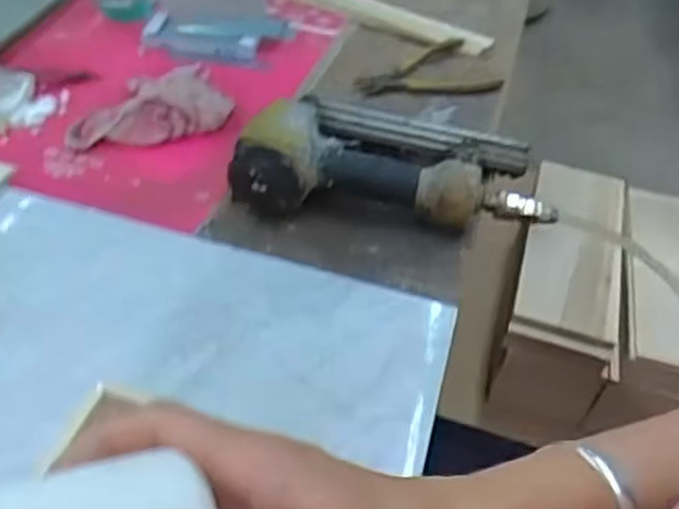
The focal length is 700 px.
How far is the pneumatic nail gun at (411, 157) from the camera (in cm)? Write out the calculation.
Opposite edges: (228, 190), (555, 211)
Actual size across the line of sight ≈ 27.6 cm
Apparent size = √((555 - 228)² + (211 - 190)²) = 328 px
Distance = focal length × actual size / apparent size = 700 × 27.6 / 328 = 58.9 cm
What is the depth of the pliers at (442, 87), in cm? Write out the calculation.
Opposite edges: (356, 80), (503, 78)
Actual size across the line of sight ≈ 15.6 cm
Apparent size = √((503 - 356)² + (80 - 78)²) = 147 px
Distance = focal length × actual size / apparent size = 700 × 15.6 / 147 = 74.3 cm
